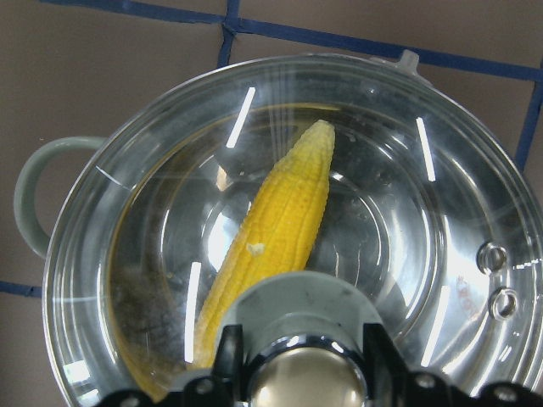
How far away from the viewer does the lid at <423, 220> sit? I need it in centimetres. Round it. 25 cm
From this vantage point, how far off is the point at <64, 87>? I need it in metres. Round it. 0.30 m
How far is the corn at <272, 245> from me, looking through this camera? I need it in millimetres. 226 mm
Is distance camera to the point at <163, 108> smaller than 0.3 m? Yes
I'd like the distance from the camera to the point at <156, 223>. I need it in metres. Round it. 0.25 m
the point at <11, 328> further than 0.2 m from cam Yes
